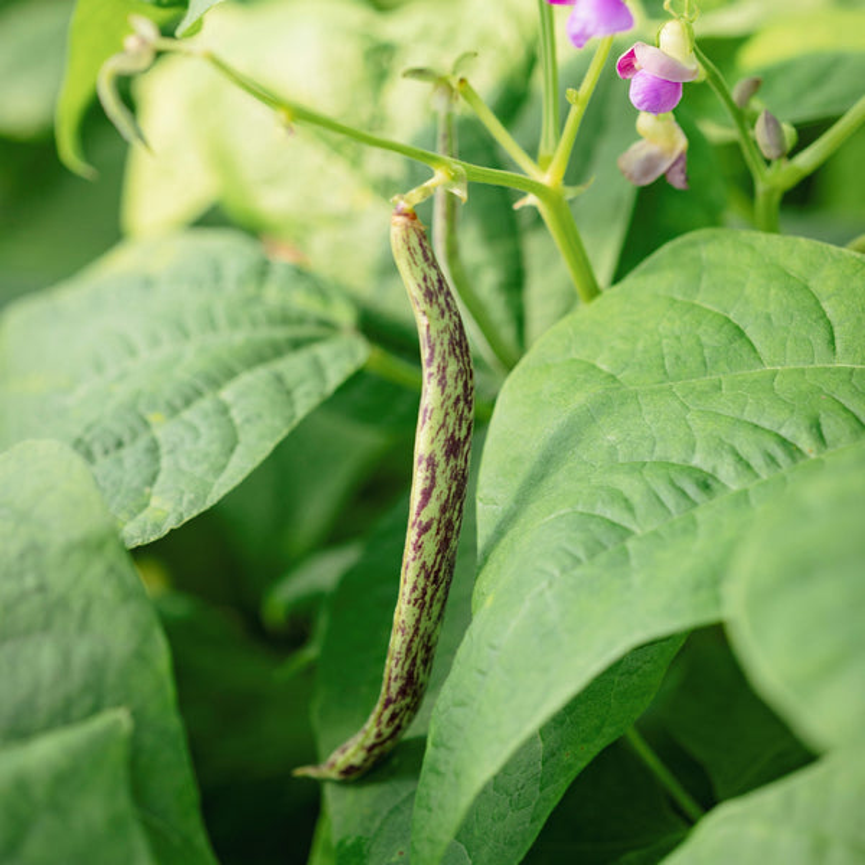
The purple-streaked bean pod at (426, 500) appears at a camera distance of 28.9 cm.
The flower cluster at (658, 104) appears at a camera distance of 29.3 cm.
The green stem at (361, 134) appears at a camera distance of 30.3 cm.
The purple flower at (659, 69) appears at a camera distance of 28.7 cm.
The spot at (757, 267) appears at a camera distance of 30.6 cm.
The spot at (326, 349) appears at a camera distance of 39.6 cm.
